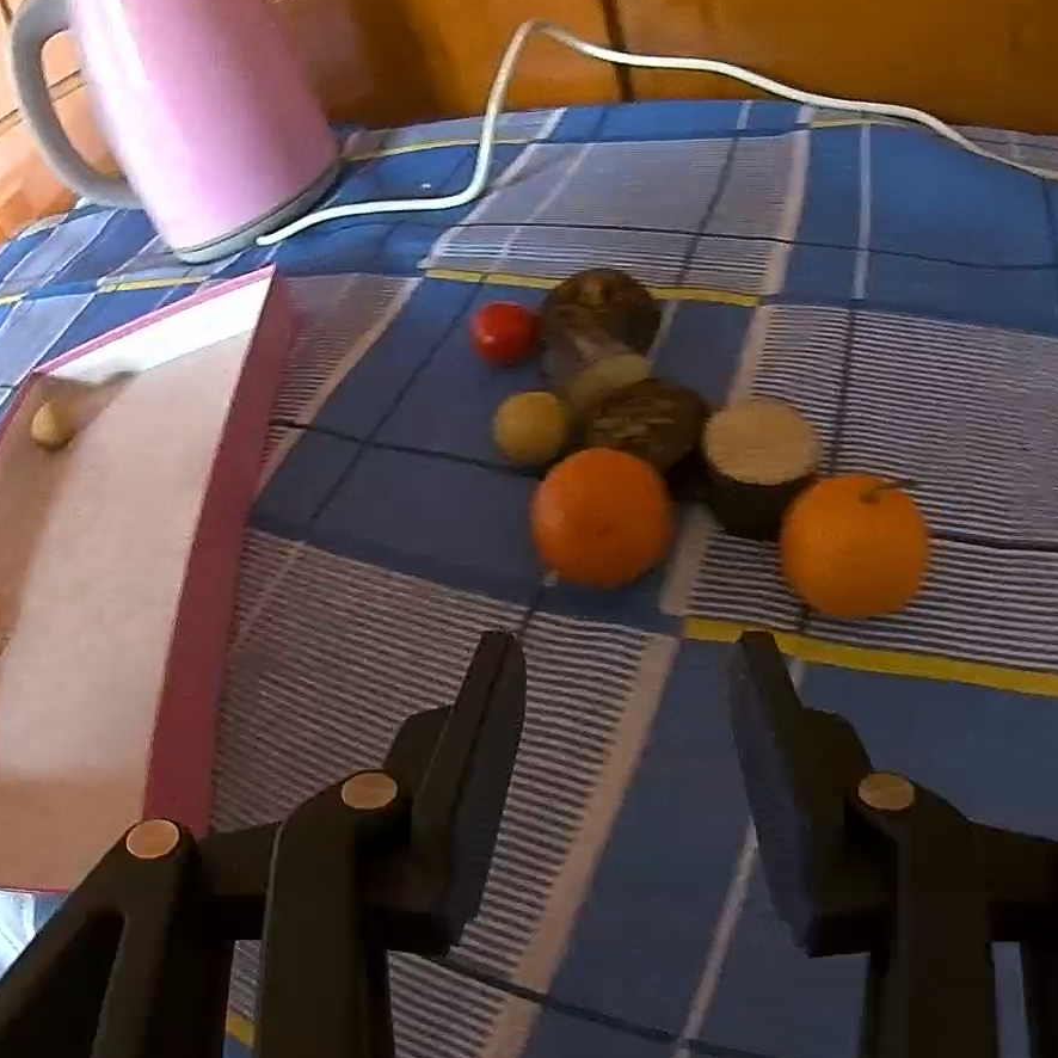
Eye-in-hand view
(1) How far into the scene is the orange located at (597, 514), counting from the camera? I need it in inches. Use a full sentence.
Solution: The depth of the orange located at (597, 514) is 7.7 in.
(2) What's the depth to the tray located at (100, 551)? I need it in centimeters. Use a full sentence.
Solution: The distance between the lens and the tray located at (100, 551) is 25.3 cm.
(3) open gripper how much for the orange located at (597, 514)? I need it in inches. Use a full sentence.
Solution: The orange located at (597, 514) measures 1.5 in across.
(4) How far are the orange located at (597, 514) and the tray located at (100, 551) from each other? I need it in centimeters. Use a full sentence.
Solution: The distance of the orange located at (597, 514) from the tray located at (100, 551) is about 22.4 cm.
